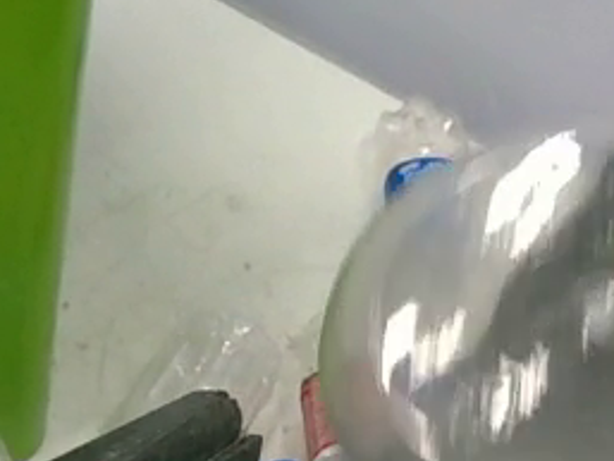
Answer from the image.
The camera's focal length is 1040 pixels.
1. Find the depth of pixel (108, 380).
Pixel (108, 380) sits about 58.9 centimeters away.
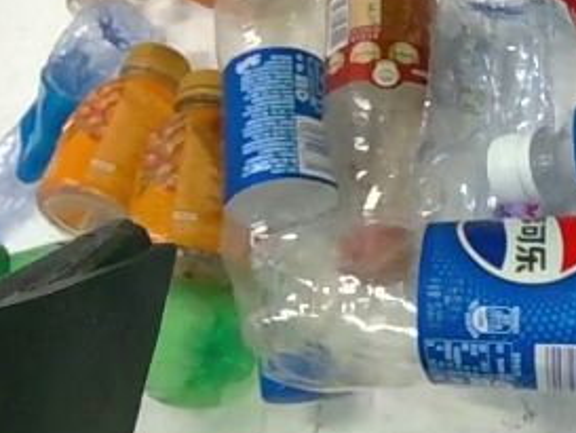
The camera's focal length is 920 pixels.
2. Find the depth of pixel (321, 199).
Pixel (321, 199) sits about 43.5 centimeters away.
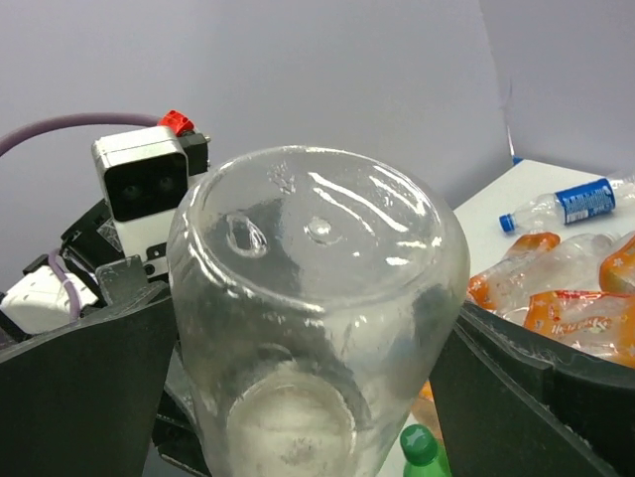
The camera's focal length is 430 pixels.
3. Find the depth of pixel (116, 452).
Pixel (116, 452) sits about 10.0 centimeters away.
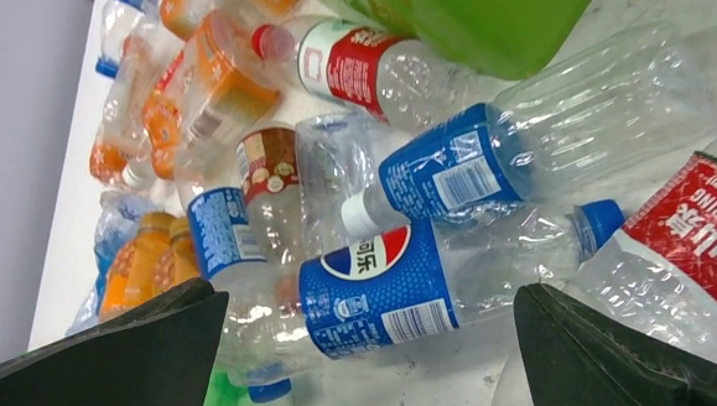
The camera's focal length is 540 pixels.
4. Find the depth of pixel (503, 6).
Pixel (503, 6) sits about 28.8 centimeters away.
